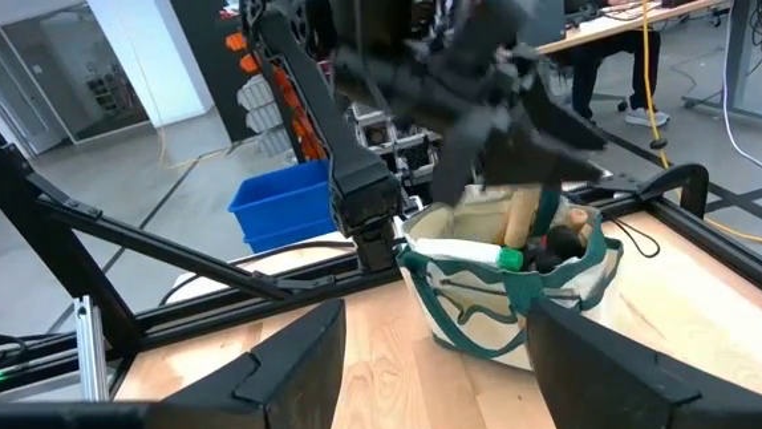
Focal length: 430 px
Hey, is the wooden handle at pixel (521, 226) within 12 cm of your fingertips right now?
Answer: no
